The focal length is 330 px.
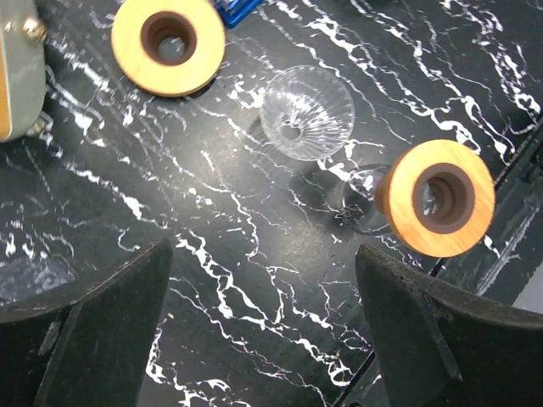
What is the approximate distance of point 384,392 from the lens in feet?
1.381

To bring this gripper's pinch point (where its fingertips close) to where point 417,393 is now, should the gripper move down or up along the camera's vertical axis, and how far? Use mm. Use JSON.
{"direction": "down", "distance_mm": 30}

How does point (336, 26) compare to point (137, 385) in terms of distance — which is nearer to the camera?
point (137, 385)

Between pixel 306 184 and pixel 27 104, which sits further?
pixel 306 184

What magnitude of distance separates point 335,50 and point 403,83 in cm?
10.0

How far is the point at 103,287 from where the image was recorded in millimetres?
89

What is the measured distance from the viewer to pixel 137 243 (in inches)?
14.96

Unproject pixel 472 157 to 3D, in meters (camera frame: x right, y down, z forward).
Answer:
(0.178, -0.042, 0.283)

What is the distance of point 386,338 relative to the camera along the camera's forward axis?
0.354 ft

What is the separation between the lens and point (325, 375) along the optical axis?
0.415 m

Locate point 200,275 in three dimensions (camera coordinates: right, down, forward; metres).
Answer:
(-0.076, 0.083, 0.391)

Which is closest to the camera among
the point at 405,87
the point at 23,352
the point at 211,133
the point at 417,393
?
the point at 23,352

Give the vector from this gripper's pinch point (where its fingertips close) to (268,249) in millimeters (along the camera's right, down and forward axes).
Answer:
(6, 34, 254)

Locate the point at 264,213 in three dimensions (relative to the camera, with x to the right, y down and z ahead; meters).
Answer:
(-0.001, 0.009, 0.403)

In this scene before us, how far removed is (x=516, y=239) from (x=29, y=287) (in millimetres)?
616

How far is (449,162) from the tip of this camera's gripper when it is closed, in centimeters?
21.2

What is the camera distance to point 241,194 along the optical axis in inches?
15.69

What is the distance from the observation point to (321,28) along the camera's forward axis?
1.357 feet

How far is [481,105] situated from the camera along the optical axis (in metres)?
0.449

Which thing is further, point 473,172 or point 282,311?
point 282,311

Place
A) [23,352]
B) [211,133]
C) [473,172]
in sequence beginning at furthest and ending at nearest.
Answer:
[211,133]
[473,172]
[23,352]

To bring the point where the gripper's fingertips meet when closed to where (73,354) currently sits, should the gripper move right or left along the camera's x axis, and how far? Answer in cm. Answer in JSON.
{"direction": "left", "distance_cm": 4.2}

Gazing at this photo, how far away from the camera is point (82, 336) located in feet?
0.257

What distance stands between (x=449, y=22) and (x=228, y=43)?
0.299 m

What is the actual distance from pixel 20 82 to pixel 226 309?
12.11 inches

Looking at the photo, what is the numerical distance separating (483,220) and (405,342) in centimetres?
24.4

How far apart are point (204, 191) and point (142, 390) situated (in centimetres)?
24.2
